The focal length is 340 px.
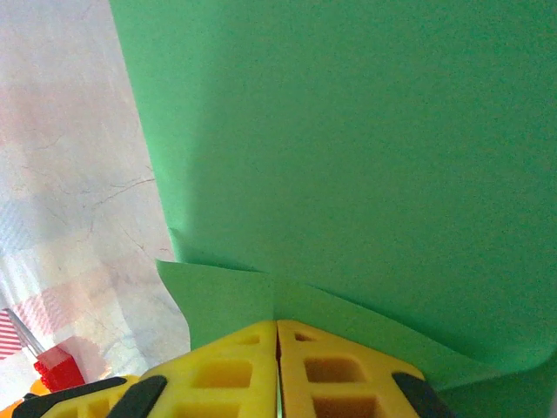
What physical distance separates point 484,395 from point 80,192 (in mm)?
166

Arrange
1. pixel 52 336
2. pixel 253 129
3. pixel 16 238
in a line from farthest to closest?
pixel 52 336
pixel 16 238
pixel 253 129

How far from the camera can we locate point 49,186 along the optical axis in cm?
18.5

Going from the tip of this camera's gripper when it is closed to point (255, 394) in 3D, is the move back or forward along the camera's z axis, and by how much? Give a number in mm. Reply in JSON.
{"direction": "back", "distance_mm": 35}

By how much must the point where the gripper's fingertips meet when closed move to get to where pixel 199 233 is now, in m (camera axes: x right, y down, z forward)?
(-0.024, -0.028, 0.012)

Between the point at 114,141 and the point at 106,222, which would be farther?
the point at 106,222

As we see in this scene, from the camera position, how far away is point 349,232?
0.069 metres

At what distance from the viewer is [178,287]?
112 mm

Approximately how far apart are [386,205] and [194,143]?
0.054 m

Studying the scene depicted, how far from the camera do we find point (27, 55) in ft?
0.470

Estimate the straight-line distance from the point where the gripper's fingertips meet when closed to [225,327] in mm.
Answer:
21

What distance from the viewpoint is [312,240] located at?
0.076 m

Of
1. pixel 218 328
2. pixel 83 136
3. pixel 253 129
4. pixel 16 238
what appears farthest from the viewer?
pixel 16 238

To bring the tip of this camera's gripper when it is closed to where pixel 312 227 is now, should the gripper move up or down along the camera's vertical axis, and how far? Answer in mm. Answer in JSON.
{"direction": "up", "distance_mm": 31}

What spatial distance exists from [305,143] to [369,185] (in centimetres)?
1.6

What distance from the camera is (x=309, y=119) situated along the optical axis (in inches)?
2.60

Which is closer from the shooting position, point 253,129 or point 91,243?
point 253,129

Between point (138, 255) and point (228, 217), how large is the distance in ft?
0.215

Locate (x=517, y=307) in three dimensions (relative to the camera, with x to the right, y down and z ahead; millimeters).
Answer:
(38, 15, 53)

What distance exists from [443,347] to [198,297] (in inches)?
2.84

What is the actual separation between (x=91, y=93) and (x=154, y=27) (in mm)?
47

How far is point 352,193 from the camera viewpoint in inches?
2.58

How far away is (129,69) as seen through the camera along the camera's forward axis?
99 millimetres

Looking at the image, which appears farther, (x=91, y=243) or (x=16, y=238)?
(x=16, y=238)

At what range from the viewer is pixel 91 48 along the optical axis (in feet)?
0.355

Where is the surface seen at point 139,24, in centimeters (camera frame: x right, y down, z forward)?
(-3.5, -4.9, 8.9)

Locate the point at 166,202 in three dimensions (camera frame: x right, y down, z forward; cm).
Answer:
(-3.5, -0.3, 11.1)
